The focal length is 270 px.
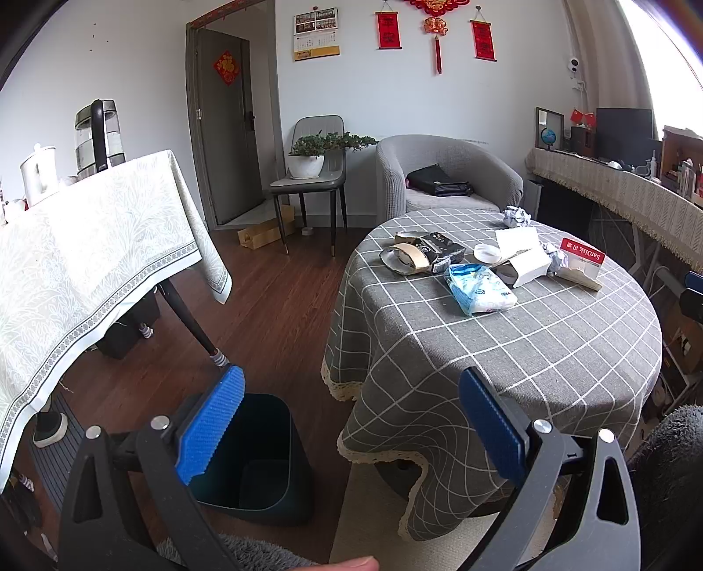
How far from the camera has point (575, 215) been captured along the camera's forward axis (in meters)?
1.232

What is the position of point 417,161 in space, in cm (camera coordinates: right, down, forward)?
(40.9, -77.7, 145.8)

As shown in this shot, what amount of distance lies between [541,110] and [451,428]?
201.1cm

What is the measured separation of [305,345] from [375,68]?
169.1 cm

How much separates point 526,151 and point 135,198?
204.1 centimetres

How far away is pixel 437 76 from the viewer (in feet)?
4.063

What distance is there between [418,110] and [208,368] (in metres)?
1.805

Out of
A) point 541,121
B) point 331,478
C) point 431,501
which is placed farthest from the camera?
point 541,121

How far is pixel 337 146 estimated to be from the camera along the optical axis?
4.662 ft

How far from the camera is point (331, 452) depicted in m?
0.607

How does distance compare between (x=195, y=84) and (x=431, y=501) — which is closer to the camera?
(x=431, y=501)

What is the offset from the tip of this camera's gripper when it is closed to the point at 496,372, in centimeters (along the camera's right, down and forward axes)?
(11.2, 2.7, 4.6)

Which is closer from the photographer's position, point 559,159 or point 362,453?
point 362,453

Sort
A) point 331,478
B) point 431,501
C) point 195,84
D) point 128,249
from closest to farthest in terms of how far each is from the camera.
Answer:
point 431,501 < point 128,249 < point 331,478 < point 195,84

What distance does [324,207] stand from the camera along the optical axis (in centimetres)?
189.2

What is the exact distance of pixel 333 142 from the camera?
139.4 cm

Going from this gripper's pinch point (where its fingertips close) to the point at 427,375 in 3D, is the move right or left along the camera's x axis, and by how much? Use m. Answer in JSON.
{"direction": "right", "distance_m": 0.064}

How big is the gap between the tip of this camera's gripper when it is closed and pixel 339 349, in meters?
0.236

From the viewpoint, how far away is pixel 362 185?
5.637ft

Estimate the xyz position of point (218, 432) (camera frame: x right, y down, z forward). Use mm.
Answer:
(-47, 51, 79)

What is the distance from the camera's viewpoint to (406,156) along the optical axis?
4.702 feet

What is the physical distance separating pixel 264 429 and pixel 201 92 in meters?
2.580

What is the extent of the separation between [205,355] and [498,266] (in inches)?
39.64

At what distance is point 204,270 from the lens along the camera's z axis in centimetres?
63.1

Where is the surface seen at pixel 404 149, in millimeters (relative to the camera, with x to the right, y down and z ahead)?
(329, -836, 1417)

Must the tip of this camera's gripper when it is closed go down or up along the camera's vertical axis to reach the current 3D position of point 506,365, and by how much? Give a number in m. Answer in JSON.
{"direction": "down", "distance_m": 0.024}

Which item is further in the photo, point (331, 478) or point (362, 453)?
point (331, 478)
